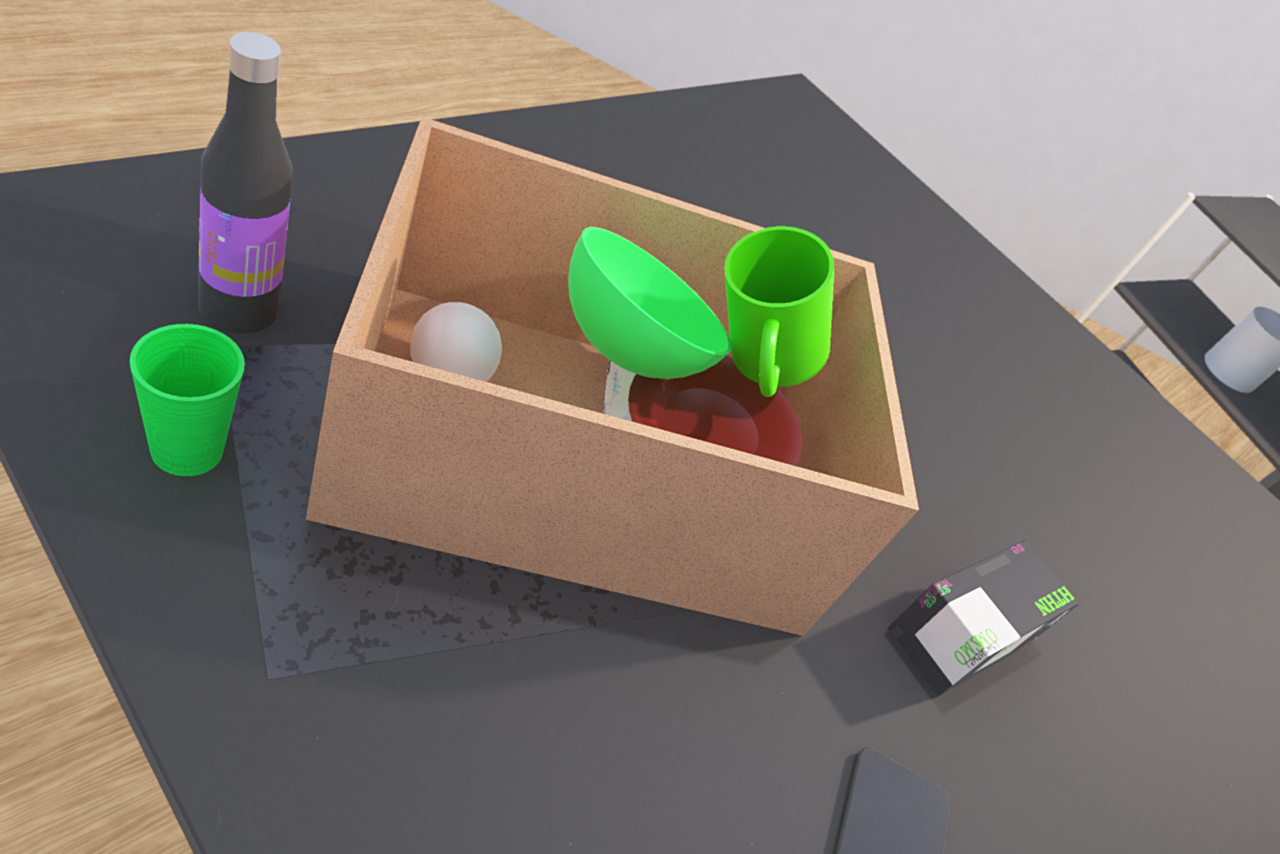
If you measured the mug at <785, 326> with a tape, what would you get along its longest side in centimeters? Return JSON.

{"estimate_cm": 11.6}

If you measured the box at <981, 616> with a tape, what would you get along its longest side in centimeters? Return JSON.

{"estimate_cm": 13.7}

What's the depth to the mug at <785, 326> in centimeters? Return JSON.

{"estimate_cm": 69.1}

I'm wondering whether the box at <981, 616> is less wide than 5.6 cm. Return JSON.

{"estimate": false}

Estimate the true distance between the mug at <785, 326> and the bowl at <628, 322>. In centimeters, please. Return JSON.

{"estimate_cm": 11.0}

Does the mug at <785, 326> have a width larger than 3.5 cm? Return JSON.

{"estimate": true}

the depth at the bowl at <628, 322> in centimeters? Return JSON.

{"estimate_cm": 67.9}

